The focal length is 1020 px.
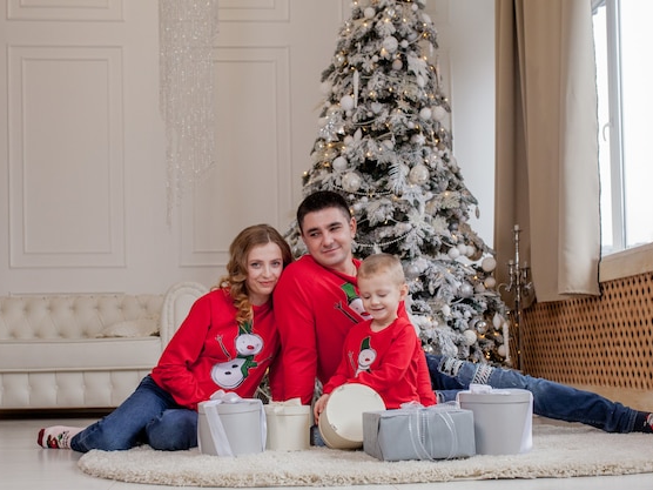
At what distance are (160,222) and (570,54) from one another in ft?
10.1

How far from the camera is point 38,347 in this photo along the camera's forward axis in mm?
5424

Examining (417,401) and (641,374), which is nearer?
(417,401)

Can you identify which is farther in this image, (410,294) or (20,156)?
(20,156)

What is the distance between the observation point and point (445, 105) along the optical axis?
561cm

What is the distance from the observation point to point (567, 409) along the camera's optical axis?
3.35m

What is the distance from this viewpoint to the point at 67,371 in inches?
214

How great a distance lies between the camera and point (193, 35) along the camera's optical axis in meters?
6.58

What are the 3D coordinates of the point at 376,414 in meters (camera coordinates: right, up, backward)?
(0.14, -0.46, -2.79)

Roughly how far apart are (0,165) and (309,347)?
4118 mm

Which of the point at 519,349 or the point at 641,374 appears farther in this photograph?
the point at 519,349

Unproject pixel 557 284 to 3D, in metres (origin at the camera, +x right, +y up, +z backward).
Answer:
(1.15, -0.20, -5.11)

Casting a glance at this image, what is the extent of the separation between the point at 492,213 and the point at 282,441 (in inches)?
158

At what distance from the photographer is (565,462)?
2.63m

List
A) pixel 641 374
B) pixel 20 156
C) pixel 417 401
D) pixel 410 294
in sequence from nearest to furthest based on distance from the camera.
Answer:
pixel 417 401
pixel 641 374
pixel 410 294
pixel 20 156

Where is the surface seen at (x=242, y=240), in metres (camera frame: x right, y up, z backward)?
(-0.28, 0.02, -3.43)

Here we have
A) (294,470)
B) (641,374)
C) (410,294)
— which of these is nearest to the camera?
(294,470)

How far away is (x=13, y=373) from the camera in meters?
5.42

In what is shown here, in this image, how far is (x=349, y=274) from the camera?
351cm

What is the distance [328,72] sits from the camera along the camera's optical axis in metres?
5.66

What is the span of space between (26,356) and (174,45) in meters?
2.29

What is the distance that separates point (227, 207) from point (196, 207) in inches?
8.0

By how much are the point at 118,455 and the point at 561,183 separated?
2650mm
